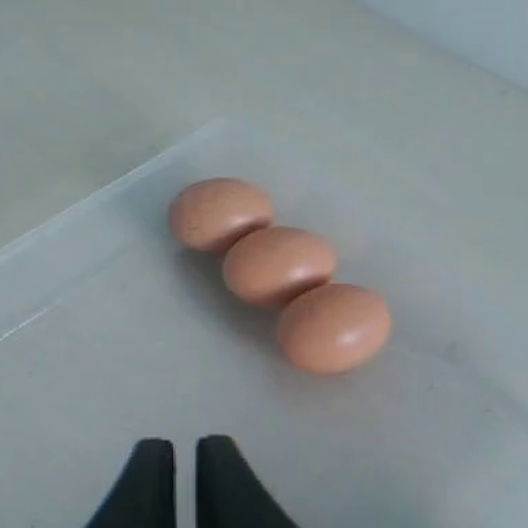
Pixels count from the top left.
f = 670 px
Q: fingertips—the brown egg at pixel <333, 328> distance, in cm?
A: 21.0
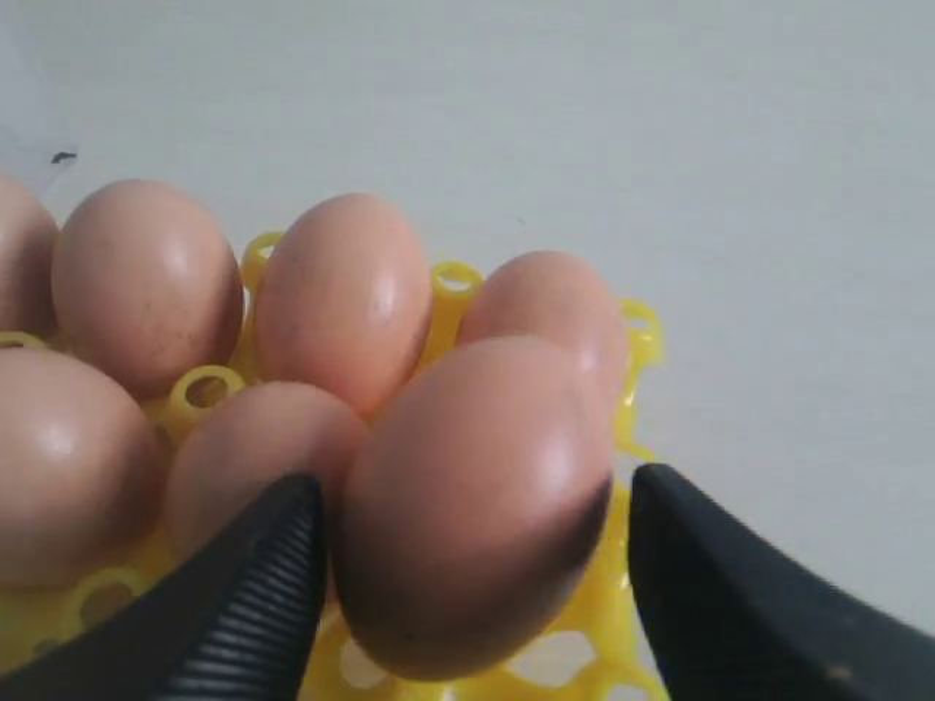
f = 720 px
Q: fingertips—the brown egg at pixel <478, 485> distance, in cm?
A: 2.1
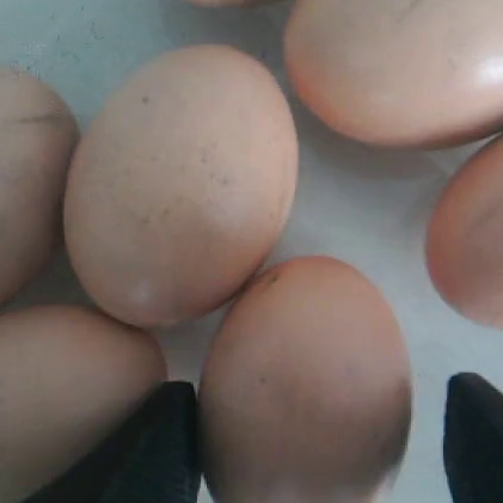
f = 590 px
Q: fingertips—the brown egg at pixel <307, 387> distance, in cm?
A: 2.2
